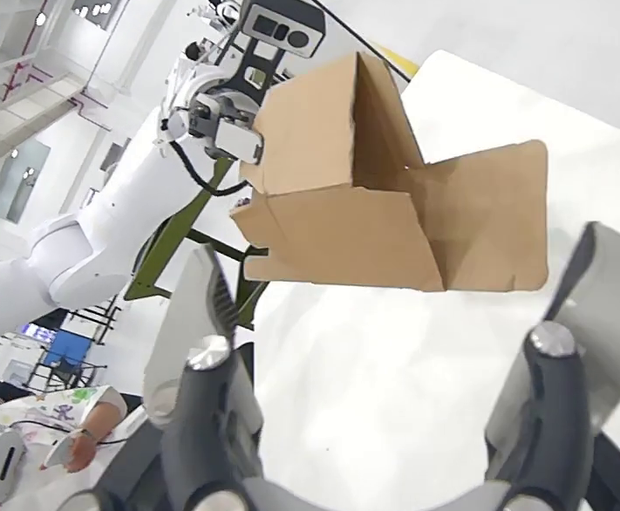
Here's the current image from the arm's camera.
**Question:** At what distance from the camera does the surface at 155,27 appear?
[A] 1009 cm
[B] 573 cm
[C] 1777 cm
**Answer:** [B]

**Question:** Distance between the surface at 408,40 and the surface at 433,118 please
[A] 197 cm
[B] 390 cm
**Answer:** [A]

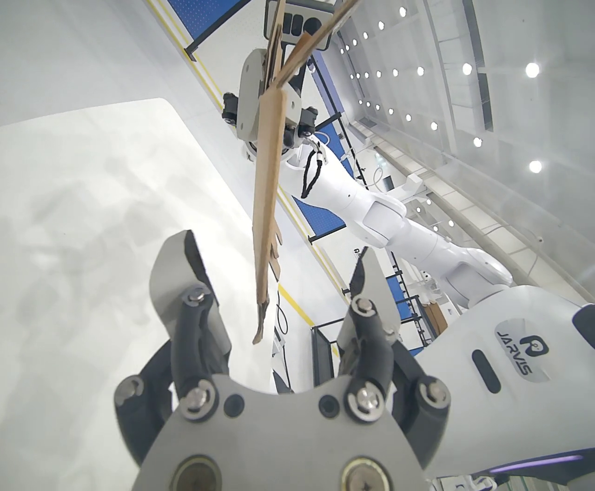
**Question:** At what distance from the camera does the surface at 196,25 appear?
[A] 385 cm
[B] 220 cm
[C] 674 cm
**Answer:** [B]

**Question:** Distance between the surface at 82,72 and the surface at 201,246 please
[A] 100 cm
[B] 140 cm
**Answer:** [B]

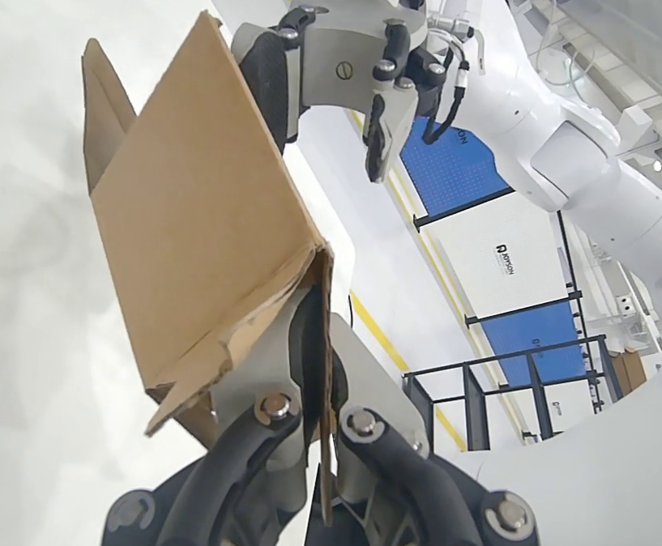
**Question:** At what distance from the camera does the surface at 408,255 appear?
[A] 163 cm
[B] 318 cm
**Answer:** [B]

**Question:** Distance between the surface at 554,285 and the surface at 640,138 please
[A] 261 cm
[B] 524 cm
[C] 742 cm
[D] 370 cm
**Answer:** [A]

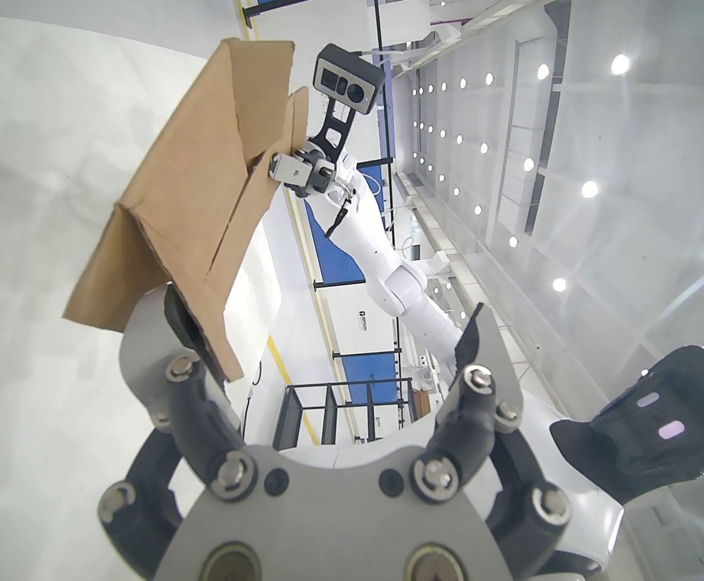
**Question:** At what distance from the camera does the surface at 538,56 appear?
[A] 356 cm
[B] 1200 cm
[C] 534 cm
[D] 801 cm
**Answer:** [A]

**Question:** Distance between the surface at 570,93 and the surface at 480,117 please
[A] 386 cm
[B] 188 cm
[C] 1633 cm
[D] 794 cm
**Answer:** [B]

